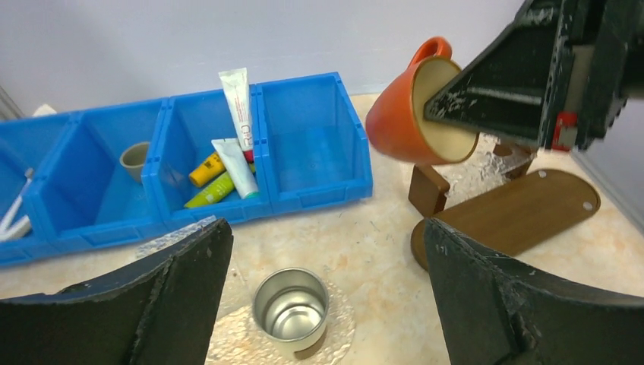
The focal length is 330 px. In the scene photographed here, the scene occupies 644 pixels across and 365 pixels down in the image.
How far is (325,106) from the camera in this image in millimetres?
637

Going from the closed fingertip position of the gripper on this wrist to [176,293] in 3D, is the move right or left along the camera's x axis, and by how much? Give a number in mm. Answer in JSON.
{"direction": "left", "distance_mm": 44}

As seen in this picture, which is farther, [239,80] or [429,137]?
[239,80]

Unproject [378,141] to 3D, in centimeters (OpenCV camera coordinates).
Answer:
(3.3, -2.6, 21.4)

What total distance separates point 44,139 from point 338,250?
21.65 inches

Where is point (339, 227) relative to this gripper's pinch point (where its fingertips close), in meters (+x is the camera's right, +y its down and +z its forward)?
(0.018, 0.049, 0.349)

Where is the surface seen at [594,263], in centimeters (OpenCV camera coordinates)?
(35.8, 10.8, 43.5)

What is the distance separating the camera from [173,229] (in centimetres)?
47.1

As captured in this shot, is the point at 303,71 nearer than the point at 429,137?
No

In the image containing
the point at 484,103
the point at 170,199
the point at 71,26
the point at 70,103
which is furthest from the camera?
the point at 70,103

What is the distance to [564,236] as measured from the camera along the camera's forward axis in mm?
466

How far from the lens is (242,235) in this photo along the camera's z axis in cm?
49.9

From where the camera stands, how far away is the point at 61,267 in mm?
476

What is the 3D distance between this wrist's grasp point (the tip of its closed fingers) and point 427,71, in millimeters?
116

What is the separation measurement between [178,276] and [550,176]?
0.57 meters

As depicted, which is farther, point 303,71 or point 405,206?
point 303,71

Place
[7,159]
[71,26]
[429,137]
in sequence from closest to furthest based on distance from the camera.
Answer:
[429,137] < [7,159] < [71,26]

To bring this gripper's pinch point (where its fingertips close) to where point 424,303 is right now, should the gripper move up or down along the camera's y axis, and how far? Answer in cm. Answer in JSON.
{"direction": "down", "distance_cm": 13.2}

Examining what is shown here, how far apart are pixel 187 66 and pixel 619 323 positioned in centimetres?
81.0

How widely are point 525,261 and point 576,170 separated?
0.23 metres

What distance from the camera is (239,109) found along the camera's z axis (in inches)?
22.50

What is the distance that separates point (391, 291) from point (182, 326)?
14.30 inches

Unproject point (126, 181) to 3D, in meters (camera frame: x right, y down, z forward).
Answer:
(-0.366, -0.002, 0.593)

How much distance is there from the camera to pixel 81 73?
28.12 inches

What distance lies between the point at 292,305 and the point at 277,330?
0.113 ft

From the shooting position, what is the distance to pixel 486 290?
0.09 metres

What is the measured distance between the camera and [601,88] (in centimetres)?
13.4
